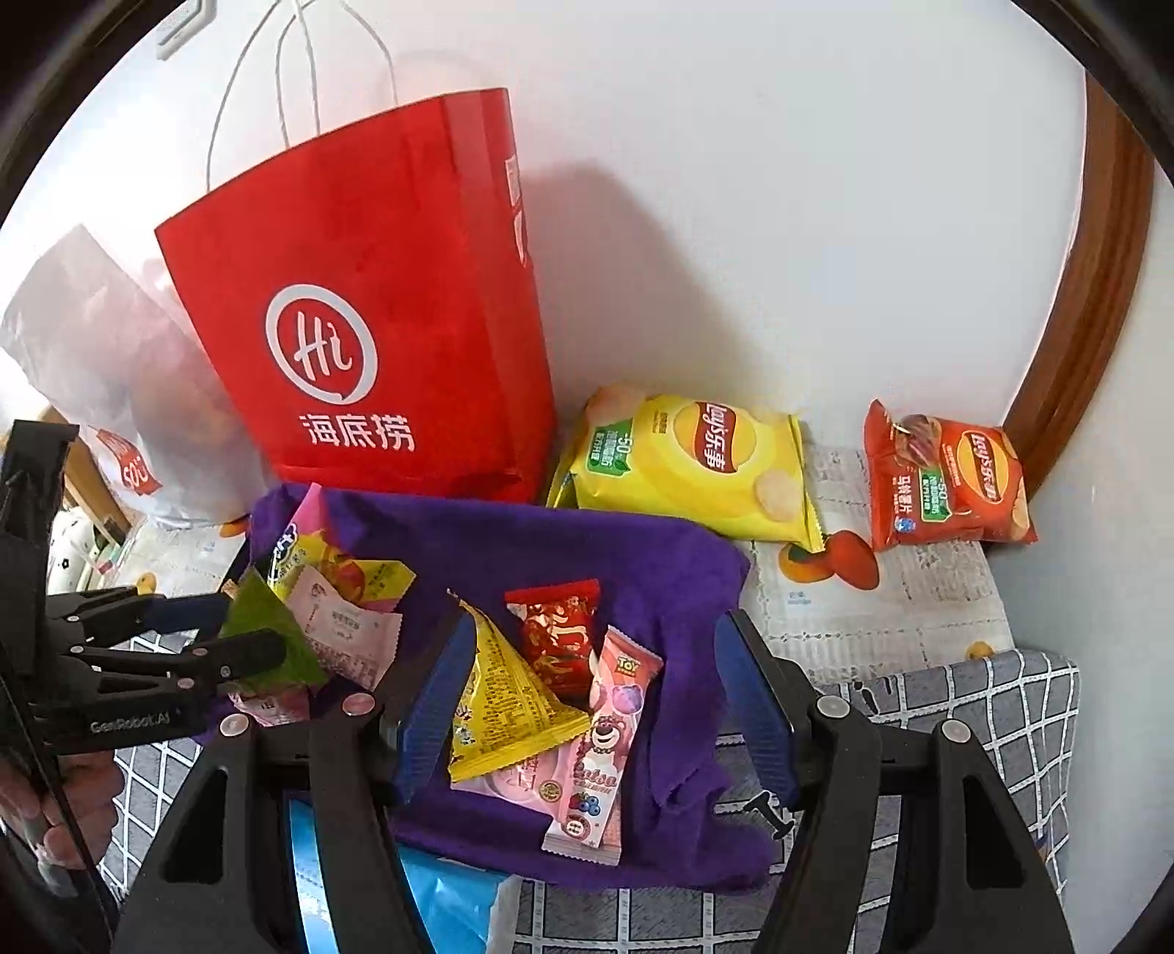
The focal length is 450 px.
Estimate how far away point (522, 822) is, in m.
0.18
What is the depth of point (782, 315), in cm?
29.8
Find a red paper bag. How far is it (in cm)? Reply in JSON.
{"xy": [356, 279], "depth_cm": 17.9}
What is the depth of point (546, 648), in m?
0.23
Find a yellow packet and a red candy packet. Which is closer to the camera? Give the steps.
Yellow packet: at (723, 468), depth ≈ 29.6 cm
Red candy packet: at (556, 614), depth ≈ 24.5 cm
Compare the depths: 24.5 < 29.6
Answer: red candy packet
